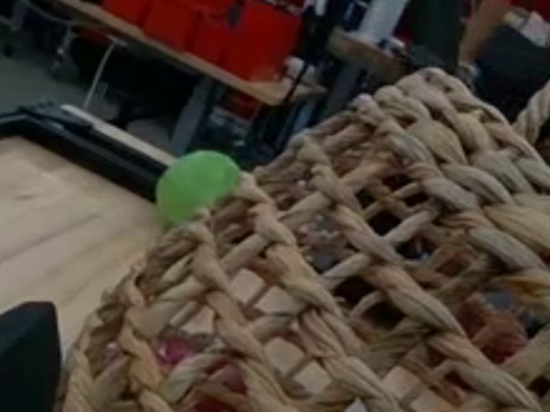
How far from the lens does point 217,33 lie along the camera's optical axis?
227.6 centimetres

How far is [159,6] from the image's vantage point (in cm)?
228.8

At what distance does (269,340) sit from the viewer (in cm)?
18.3

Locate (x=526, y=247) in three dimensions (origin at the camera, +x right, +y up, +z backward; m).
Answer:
(0.058, -0.009, -0.186)

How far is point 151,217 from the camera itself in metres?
0.724

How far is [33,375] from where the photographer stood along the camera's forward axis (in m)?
0.098

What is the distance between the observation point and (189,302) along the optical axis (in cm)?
20.4

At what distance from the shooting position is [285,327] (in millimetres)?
184

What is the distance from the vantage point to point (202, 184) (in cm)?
67.6

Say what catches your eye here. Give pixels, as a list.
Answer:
- basket (478,370)

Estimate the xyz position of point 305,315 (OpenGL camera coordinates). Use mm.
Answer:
(7, -24, -181)
